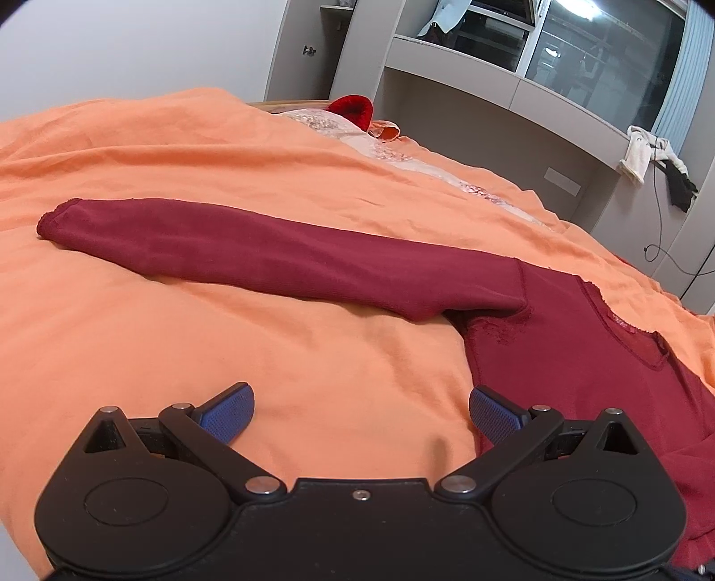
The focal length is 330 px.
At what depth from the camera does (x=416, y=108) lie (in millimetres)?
1947

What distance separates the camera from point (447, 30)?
1.317 m

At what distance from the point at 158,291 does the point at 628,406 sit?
0.405m

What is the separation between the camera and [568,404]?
0.220 meters

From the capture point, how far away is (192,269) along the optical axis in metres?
0.205

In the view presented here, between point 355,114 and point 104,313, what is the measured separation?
1138 mm

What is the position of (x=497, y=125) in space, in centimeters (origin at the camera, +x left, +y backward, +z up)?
(-86.2, -178.8, 116.2)

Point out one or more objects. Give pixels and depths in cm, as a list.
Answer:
- orange bed cover (224, 358): 15.7 cm
- dark red long-sleeved sweater (581, 358): 27.0 cm
- pale patterned cloth (393, 152): 81.2 cm

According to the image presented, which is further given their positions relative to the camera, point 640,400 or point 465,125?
point 465,125

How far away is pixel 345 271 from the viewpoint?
0.788ft

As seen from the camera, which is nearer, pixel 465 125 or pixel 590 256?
pixel 590 256

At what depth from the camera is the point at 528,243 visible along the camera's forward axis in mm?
460

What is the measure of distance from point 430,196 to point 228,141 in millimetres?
292

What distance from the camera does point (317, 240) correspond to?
0.927ft

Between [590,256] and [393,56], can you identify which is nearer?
[590,256]

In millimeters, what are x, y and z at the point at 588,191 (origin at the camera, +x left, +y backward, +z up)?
(-1422, -1653, 726)

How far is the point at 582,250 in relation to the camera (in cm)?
48.7

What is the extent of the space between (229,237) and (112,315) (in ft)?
0.381
